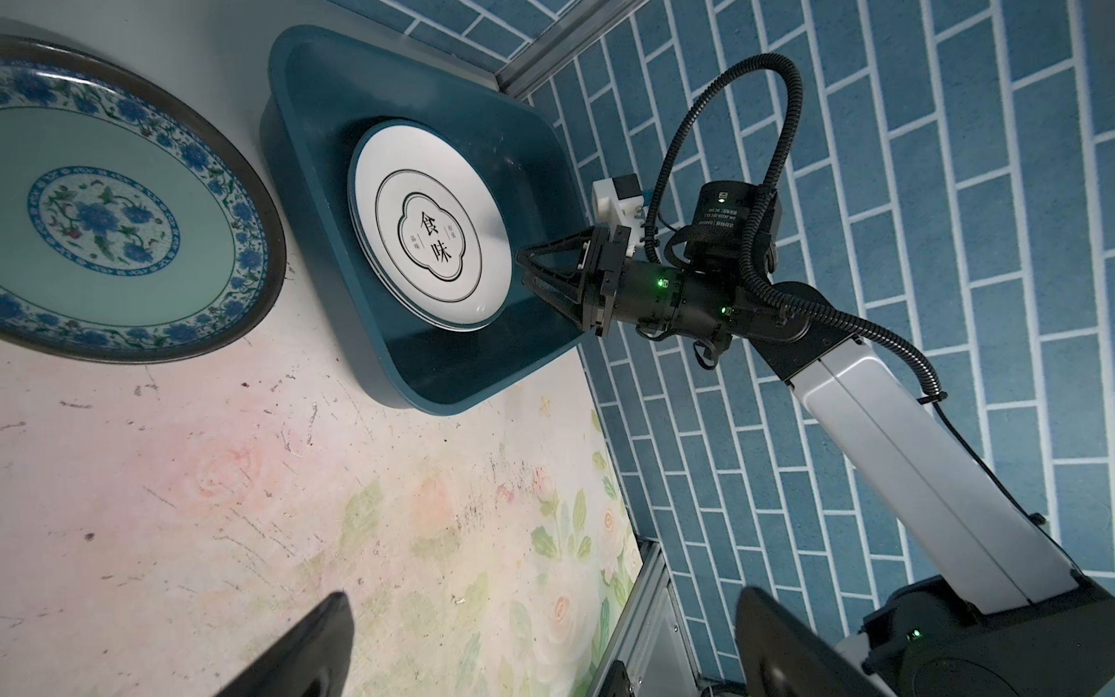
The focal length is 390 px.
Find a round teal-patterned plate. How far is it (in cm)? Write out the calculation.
Location: (145, 248)
Opposite edges: (142, 79), (142, 362)
Span in pixels = 362 − 79 = 283 px
Real span ≈ 14.7 cm
Depth = focal length × real span / span in pixels = 390 × 14.7 / 283 = 20.3 cm
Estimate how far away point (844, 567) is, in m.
0.544
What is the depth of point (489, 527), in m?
0.391
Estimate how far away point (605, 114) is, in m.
0.528
